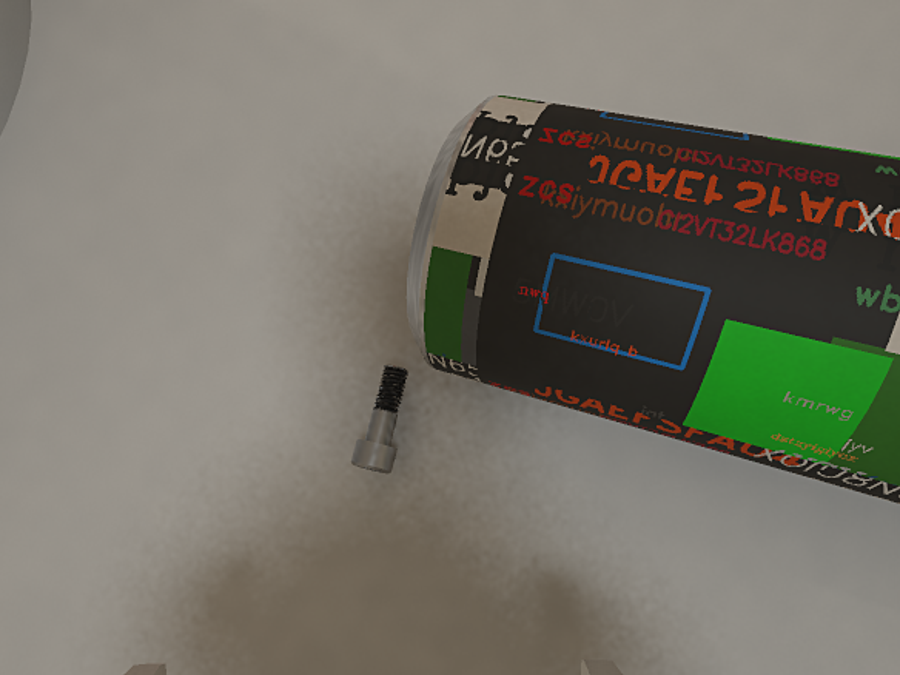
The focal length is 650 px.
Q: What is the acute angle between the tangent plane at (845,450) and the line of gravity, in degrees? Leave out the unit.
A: 26
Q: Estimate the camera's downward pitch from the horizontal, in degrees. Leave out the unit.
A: 70
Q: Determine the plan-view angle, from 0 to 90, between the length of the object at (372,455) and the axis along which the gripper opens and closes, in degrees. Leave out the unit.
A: 75
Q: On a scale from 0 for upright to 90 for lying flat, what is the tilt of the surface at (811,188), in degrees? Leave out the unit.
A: 72
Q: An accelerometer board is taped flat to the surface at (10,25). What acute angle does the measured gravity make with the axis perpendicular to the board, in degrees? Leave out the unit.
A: 84
